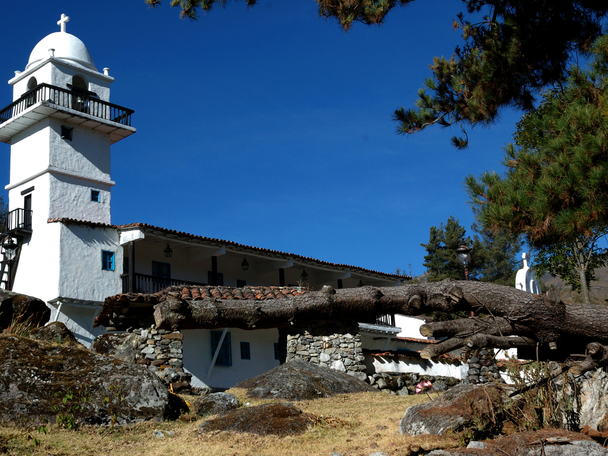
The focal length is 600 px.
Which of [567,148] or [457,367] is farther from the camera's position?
[457,367]

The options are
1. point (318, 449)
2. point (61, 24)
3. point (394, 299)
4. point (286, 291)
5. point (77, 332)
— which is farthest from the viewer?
point (61, 24)

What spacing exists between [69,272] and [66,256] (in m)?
0.59

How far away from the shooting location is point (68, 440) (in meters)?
7.42

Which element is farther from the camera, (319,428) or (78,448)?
(319,428)

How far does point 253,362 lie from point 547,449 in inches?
552

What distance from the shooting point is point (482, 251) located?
47.9 metres

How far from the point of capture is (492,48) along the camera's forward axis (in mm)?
9035

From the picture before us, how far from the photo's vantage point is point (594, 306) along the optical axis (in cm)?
595

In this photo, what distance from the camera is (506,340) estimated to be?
5722mm

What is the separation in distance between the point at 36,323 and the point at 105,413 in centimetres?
783

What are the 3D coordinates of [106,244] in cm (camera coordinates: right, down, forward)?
(-712, 60, 2161)

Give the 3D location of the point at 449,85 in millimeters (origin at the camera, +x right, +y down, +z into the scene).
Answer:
(2339, -2297, 9639)

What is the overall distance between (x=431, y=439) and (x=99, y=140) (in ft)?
69.0

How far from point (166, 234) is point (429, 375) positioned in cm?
934

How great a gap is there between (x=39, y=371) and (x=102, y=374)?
2.87ft

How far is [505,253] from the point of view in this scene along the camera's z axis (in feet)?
160

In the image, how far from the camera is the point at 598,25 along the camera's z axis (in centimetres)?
869

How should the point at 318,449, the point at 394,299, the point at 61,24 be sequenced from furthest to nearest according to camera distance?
1. the point at 61,24
2. the point at 318,449
3. the point at 394,299

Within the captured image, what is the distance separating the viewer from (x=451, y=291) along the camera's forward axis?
5.82m

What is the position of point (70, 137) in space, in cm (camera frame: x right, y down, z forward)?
(-928, -361, 2381)

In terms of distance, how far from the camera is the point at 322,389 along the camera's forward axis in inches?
473

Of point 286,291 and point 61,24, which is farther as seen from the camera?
point 61,24
